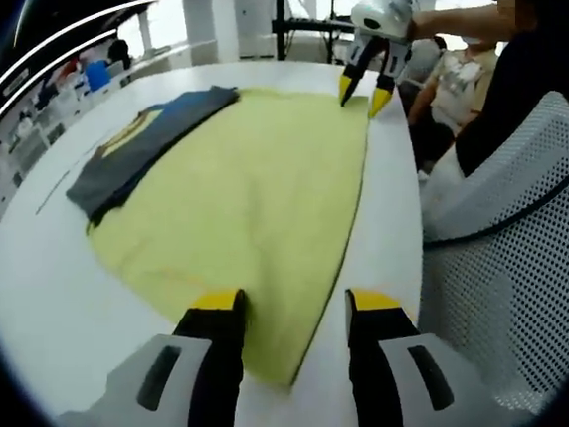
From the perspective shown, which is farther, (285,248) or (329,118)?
(329,118)

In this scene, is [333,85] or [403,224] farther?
[333,85]

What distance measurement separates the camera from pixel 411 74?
3.285ft

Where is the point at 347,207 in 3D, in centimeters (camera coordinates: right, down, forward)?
(5.1, -0.5, 16.7)

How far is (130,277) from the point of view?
0.131m

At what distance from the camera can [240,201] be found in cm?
17.5

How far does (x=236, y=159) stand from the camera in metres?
0.211

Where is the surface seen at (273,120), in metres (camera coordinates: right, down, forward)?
(-0.016, -0.122, 0.261)

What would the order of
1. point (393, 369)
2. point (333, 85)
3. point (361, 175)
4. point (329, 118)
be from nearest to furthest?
point (393, 369) < point (361, 175) < point (329, 118) < point (333, 85)

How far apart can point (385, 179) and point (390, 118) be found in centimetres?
14.7

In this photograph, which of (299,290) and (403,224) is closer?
(299,290)

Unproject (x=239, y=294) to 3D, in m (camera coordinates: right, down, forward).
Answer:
(-0.024, 0.043, 0.106)

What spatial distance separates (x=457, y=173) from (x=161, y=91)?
68.3 cm

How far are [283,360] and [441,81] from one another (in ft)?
3.658

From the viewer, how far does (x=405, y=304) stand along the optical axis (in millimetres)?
114

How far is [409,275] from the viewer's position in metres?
0.126

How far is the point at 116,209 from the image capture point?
0.173 m

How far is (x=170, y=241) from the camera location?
15.2 centimetres

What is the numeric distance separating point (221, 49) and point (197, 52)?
1.584 ft

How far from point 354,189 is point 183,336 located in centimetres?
16.7

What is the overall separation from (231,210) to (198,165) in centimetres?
7.9

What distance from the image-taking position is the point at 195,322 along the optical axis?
7.8 centimetres

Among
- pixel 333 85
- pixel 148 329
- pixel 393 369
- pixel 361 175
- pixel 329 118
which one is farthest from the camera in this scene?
pixel 333 85
